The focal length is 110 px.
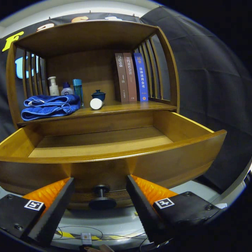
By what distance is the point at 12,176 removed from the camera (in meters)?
0.096

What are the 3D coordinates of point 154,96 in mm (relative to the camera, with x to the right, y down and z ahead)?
(135, -150, 492)

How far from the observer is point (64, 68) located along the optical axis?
19.98 inches

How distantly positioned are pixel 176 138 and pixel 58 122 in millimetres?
439

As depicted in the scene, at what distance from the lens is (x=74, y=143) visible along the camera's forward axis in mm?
358

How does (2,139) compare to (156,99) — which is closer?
(156,99)

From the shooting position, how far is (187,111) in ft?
2.875

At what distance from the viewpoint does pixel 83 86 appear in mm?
579

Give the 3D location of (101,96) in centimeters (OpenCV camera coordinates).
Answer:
(-10.9, -15.9, 50.7)

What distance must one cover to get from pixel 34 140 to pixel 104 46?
2.119ft

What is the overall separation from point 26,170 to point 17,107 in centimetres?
29.5

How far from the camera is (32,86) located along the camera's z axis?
33.8 cm

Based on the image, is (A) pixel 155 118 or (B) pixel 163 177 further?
(A) pixel 155 118

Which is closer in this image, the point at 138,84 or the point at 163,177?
the point at 163,177

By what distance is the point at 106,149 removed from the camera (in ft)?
1.086

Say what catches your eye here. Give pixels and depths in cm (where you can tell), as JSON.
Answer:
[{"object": "white cylinder", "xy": [96, 103], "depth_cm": 33.5}, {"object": "drawer", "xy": [100, 147], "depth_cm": 34.4}, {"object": "blue towel", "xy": [50, 106], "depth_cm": 27.8}, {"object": "knob", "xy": [102, 199]}]

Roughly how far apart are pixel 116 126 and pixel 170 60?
0.359 m

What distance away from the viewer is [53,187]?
8.6 cm
